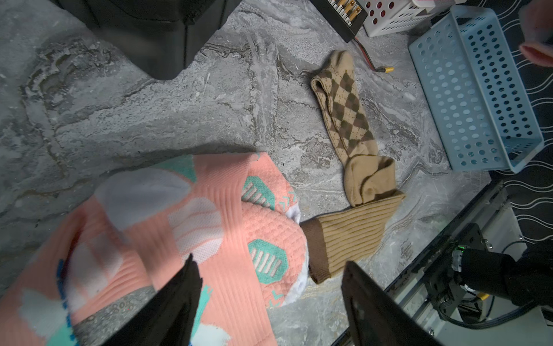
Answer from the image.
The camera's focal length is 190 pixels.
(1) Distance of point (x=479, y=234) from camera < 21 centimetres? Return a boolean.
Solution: False
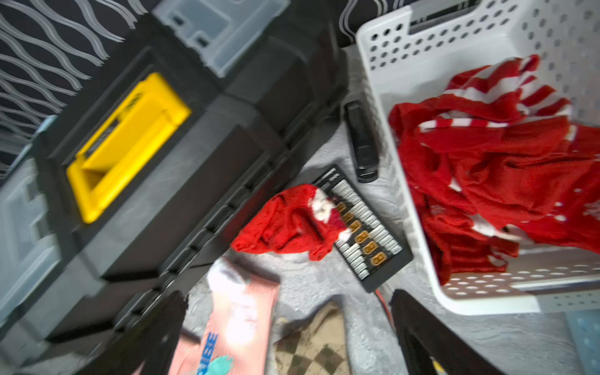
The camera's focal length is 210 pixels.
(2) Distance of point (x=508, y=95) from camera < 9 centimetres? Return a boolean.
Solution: False
